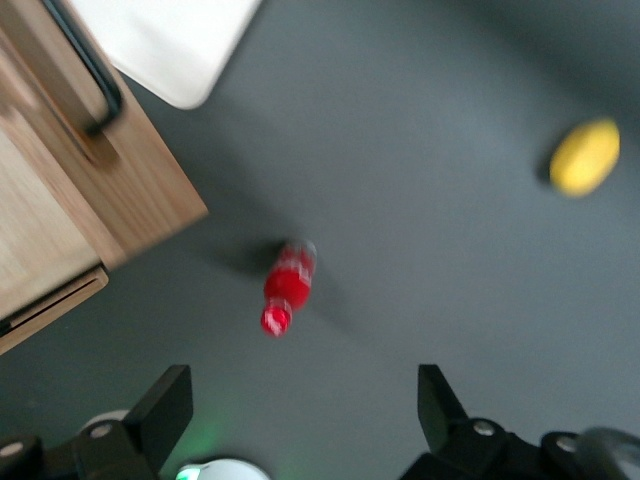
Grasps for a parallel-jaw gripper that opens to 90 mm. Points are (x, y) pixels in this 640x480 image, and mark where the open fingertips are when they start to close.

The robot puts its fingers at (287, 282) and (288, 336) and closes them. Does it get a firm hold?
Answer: Yes

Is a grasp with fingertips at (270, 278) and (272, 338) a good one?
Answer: Yes

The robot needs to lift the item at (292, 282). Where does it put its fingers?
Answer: [[249, 301], [309, 312]]

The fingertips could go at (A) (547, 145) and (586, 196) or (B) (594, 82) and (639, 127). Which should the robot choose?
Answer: A

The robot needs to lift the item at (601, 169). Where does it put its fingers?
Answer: [[555, 135], [602, 183]]

